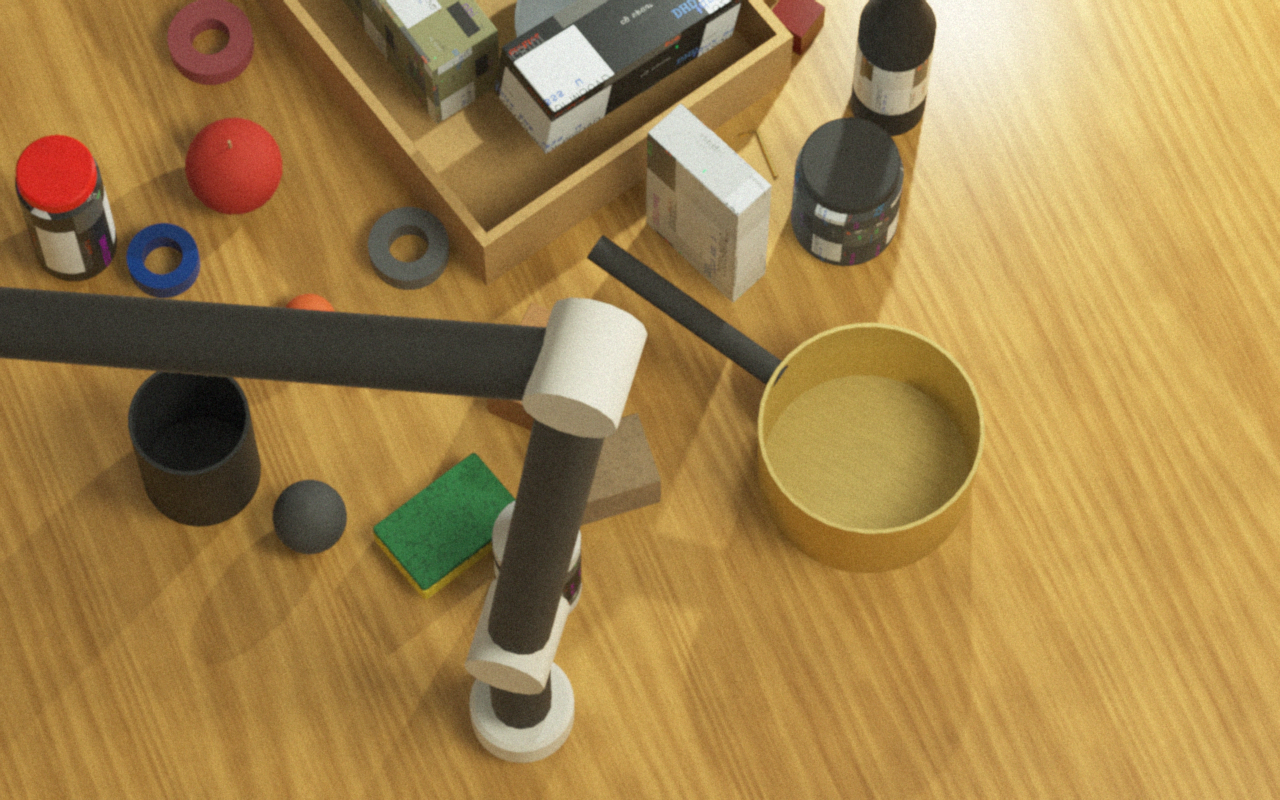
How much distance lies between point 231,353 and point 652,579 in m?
0.711

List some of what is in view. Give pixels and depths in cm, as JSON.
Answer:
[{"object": "ball", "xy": [309, 516], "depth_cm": 334.2}, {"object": "box", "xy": [707, 202], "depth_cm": 334.6}]

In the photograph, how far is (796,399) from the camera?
3434 mm

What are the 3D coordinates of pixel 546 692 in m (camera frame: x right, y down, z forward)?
(-0.069, 0.215, 3.257)

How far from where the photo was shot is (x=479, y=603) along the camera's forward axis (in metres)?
3.375

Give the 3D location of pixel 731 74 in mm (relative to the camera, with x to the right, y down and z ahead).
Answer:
(71, -254, 3459)

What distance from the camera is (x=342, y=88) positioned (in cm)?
349.0

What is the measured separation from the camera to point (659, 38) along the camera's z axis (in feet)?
11.197

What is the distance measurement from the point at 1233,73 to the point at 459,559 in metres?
0.743

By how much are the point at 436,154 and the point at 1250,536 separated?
70.5cm

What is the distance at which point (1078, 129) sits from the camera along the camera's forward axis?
138.80 inches

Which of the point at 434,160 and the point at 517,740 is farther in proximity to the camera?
the point at 434,160

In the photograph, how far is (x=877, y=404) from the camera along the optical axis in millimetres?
3433

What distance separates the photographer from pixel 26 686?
334.9 cm

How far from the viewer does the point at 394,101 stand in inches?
138.95

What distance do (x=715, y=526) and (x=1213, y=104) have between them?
536 mm
